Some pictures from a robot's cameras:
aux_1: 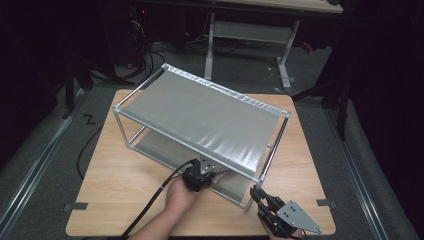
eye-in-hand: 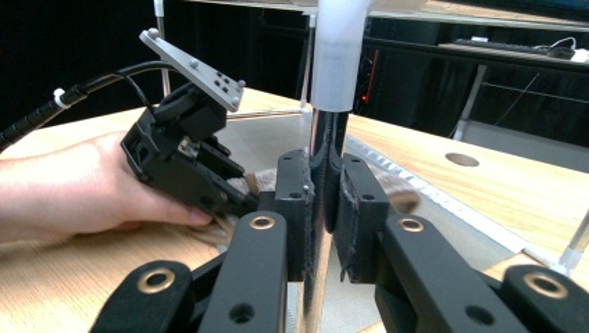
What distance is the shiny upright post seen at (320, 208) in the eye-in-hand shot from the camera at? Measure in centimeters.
9.5 cm

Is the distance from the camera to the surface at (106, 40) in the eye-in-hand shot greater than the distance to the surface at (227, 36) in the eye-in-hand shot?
No

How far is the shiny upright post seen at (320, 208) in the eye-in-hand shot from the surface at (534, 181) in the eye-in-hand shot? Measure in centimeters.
46.9 cm

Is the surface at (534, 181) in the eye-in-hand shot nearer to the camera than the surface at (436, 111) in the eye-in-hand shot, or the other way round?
The surface at (534, 181) in the eye-in-hand shot

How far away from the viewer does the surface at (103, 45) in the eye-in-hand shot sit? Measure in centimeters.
106.6 cm

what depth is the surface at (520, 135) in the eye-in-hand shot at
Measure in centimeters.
148.3 cm

